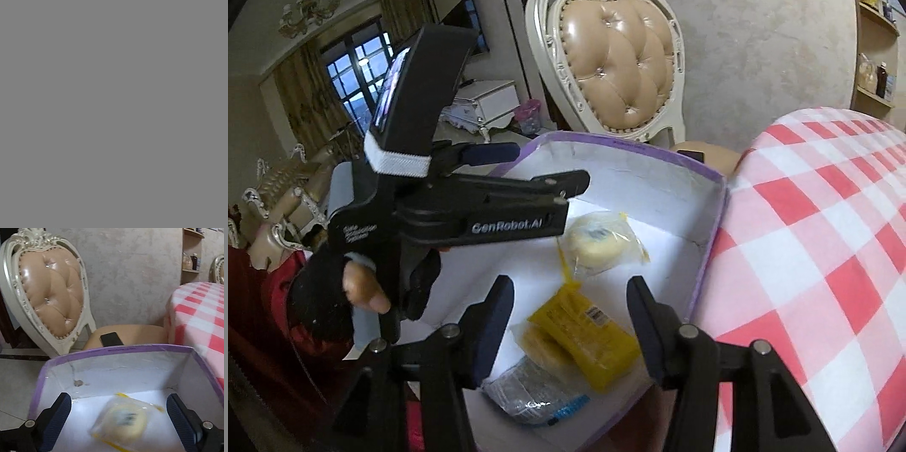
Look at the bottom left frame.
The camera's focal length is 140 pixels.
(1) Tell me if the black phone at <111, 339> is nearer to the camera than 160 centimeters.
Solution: Yes
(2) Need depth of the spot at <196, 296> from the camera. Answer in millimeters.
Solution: 438
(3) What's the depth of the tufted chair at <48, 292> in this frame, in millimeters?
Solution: 429
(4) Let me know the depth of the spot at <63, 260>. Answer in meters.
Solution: 0.511
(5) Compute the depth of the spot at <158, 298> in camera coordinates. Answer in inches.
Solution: 41.7
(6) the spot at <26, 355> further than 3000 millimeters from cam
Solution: No
